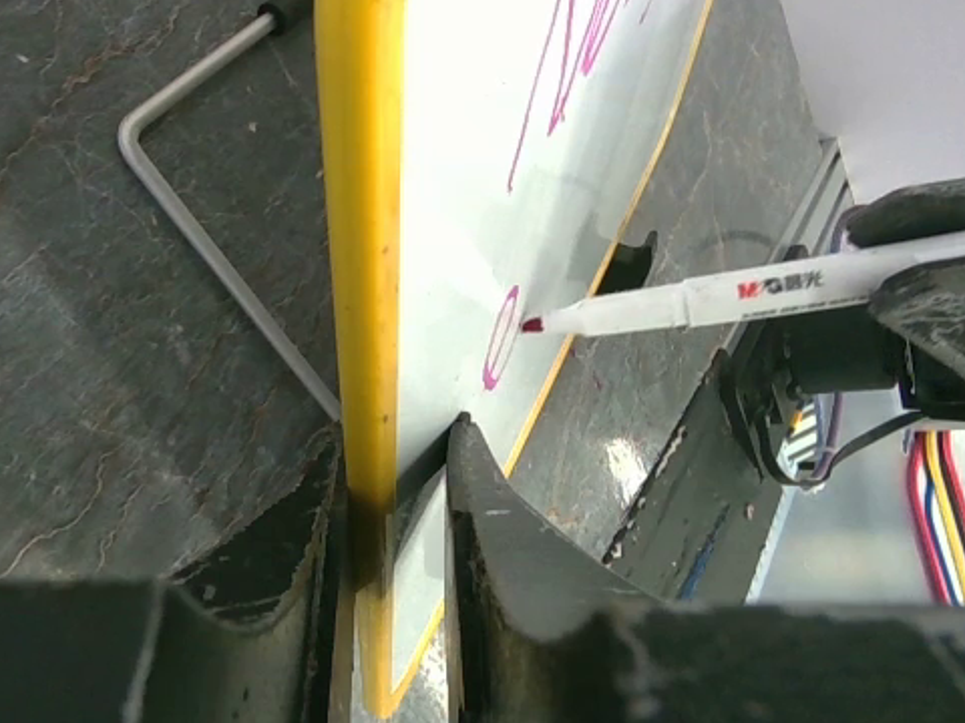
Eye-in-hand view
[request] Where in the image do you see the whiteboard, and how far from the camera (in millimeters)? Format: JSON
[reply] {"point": [491, 41], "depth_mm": 83}
